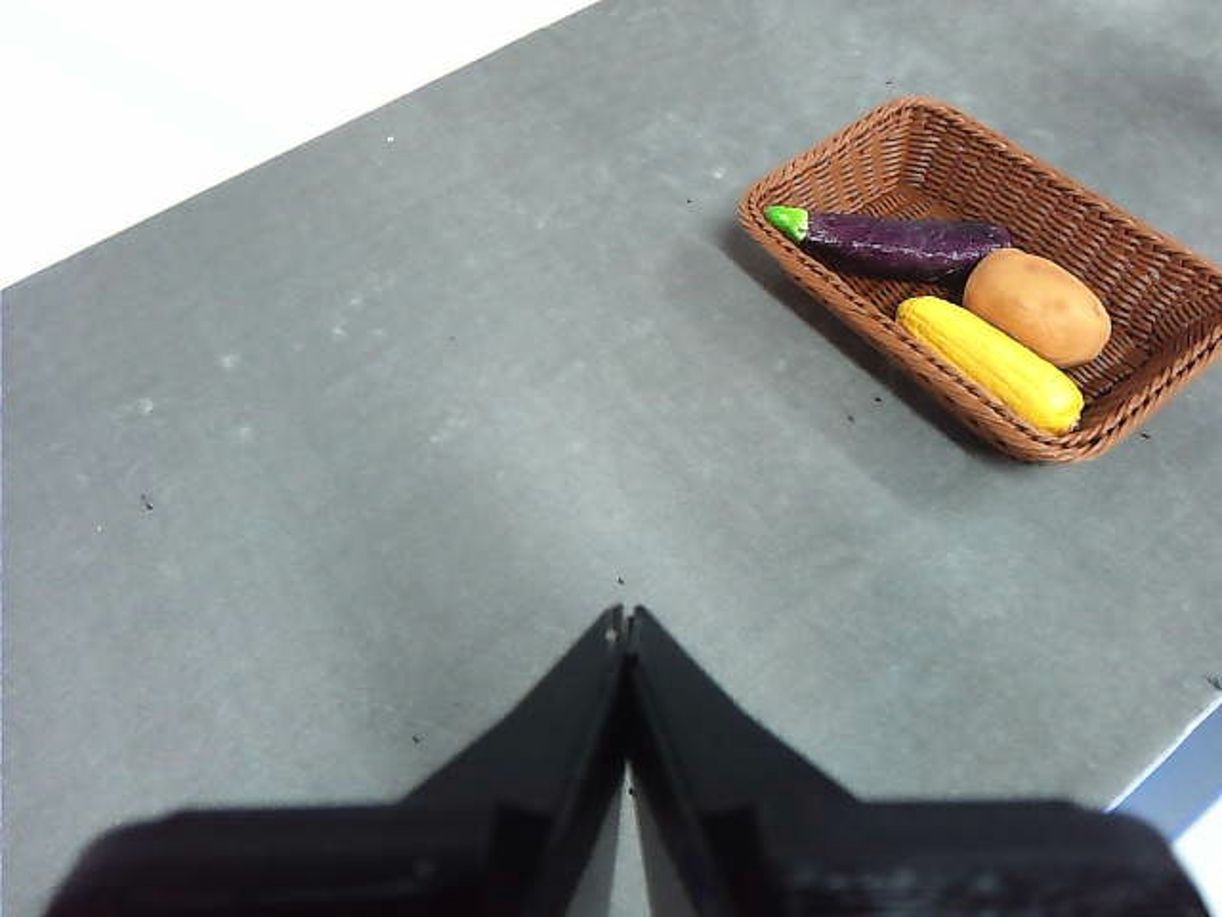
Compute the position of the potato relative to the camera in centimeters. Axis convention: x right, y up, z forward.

24.5, 10.6, 54.7

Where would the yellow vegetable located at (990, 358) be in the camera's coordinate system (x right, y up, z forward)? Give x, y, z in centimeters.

22.0, 6.2, 52.6

